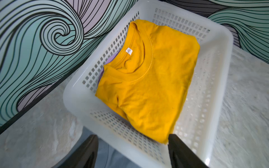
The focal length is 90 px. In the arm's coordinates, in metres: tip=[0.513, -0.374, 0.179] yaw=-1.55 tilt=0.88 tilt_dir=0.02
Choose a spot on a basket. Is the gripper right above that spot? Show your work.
Basket: at (229, 48)
Spot straight below the gripper: (133, 132)
Gap right in the image ≈ 0.224 m
Gap up in the image ≈ 0.166 m
Image right, in the arm's axes = (cos(yaw), sin(yaw)) = (cos(-1.55), sin(-1.55)) = (0.021, -1.000)
Image up, in the arm's axes = (-sin(yaw), cos(yaw)) = (1.000, 0.021)
Move = gap right × image right + gap up × image up = 0.224 × (0.021, -1.000) + 0.166 × (1.000, 0.021) = (0.171, -0.221) m
New position = tip + move = (0.513, -0.374) + (0.171, -0.221) = (0.684, -0.595) m
Distance to move = √(0.171² + (-0.221)²) = 0.279 m
Lined up (within 0.02 m)? 0.279 ≥ 0.02, so no
